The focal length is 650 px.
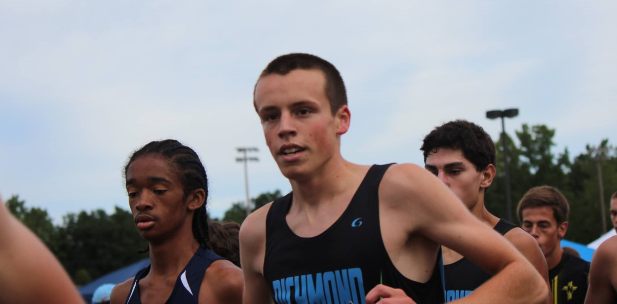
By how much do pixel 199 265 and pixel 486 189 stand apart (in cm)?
240

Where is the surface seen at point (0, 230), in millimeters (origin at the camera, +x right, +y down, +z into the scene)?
(-579, 148, 1220)

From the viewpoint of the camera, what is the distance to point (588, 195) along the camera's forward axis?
7563 centimetres

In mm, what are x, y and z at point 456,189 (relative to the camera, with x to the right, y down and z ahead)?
(1081, 270, 4709)

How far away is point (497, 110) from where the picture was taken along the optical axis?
2571 centimetres

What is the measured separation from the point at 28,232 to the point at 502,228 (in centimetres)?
368

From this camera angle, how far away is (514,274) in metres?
2.54

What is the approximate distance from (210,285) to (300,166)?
1570 mm

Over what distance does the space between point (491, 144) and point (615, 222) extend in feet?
12.5

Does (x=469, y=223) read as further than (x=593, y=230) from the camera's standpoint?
No

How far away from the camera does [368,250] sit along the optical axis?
271cm

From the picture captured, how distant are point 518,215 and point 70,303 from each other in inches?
270

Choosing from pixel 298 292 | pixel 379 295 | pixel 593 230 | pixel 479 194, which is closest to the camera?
pixel 379 295

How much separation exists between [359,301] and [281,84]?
1010 millimetres

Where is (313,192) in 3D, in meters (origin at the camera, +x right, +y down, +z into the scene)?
(0.02, 0.19, 3.01)

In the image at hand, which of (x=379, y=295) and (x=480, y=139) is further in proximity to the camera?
(x=480, y=139)

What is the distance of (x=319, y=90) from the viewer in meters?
2.92

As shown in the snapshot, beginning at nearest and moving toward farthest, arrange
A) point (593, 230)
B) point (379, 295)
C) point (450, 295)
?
point (379, 295)
point (450, 295)
point (593, 230)

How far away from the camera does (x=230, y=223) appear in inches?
245

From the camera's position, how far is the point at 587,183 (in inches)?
3064

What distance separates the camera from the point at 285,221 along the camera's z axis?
3.05 metres

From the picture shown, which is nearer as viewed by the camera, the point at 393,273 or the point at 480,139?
the point at 393,273

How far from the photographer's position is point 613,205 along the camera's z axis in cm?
803
